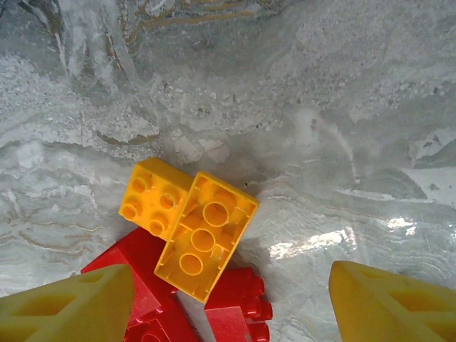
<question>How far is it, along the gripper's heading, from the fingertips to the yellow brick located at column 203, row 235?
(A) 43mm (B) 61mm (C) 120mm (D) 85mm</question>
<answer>A</answer>
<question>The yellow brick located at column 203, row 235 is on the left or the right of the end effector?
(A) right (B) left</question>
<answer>B</answer>
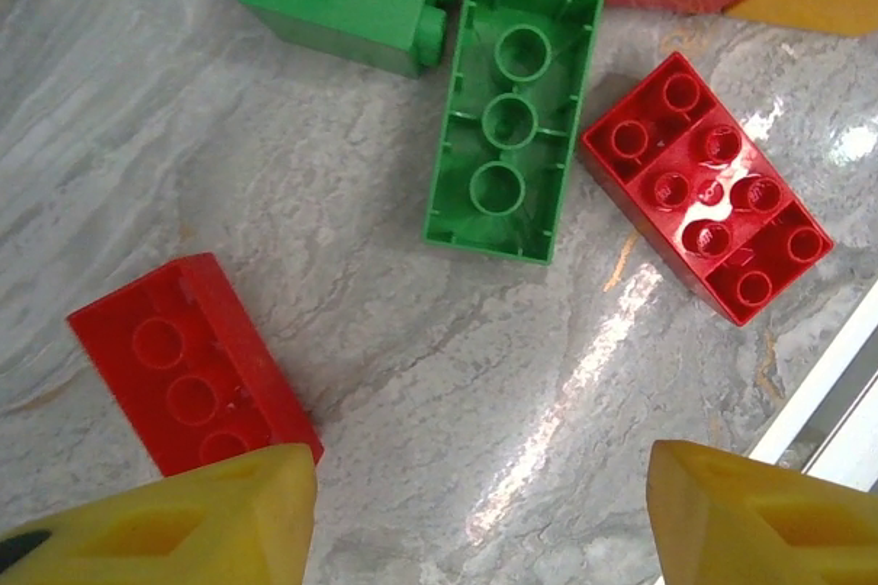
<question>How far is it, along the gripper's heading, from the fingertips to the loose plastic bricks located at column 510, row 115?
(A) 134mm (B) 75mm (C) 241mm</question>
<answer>B</answer>
